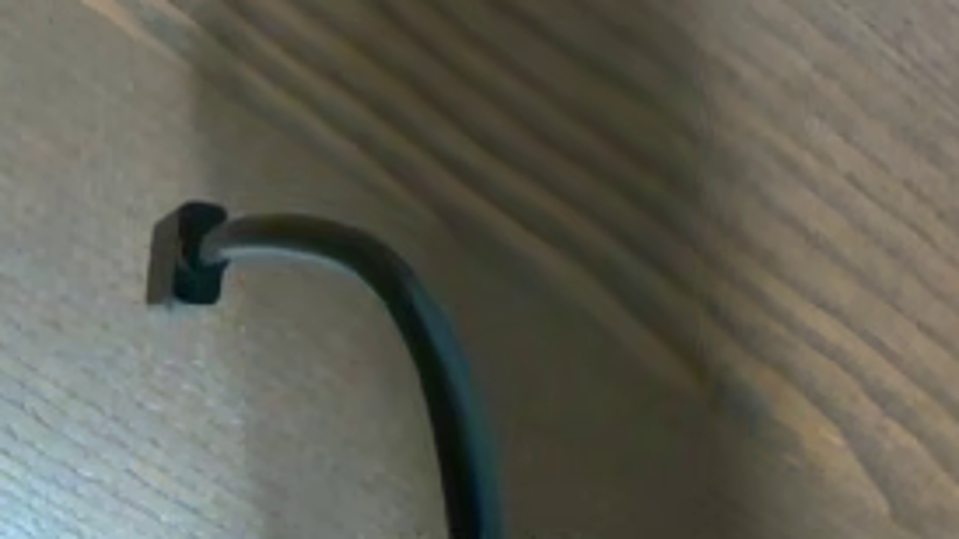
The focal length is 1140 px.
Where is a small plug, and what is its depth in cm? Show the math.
Pixel: (183, 278)
Edge pixels: (187, 204), (187, 302)
Size in the image = 302 - 204 = 98 px
Real size: about 2.1 cm
Distance from the camera = focal length * real size / size in the image = 1140 * 2.1 / 98 = 24.4 cm
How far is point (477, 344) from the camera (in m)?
0.265
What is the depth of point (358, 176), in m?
0.261
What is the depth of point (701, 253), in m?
0.283
